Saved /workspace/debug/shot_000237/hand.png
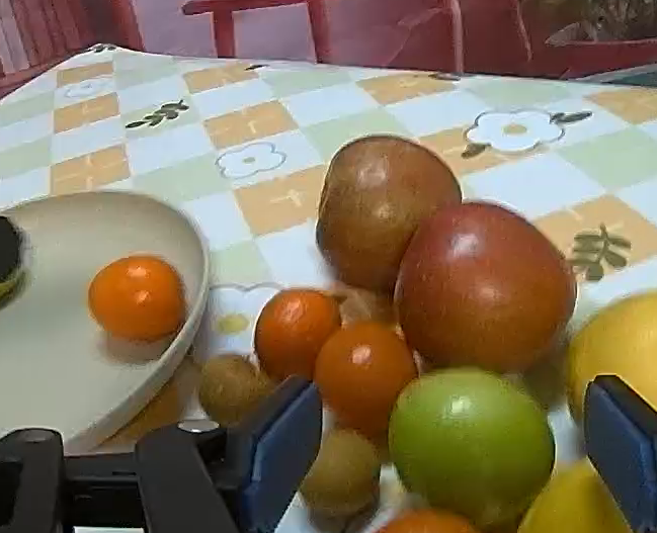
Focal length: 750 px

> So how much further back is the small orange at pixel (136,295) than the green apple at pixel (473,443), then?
3.9 inches
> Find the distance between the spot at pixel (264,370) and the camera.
10.8 inches
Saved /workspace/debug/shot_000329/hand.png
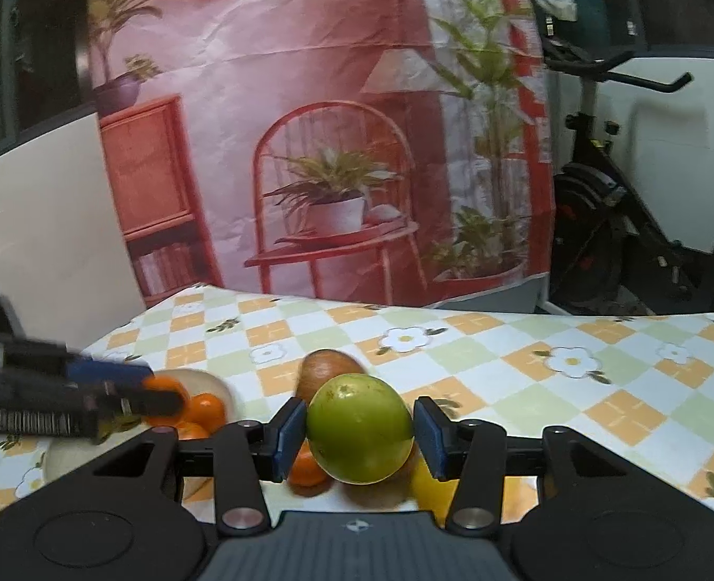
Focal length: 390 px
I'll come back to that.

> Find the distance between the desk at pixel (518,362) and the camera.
13.8 inches
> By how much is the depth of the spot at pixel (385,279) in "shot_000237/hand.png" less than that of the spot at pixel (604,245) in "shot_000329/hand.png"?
30.3 inches
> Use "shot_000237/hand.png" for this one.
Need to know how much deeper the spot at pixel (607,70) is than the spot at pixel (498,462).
35.5 inches
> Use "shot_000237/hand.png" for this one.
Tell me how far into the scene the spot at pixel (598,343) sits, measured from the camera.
8.2 inches
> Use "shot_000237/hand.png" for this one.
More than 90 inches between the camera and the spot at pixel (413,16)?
No
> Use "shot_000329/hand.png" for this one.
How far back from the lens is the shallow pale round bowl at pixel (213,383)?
13.6 inches
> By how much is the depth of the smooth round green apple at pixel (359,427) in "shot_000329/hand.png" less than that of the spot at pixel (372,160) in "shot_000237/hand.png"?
6.8 inches
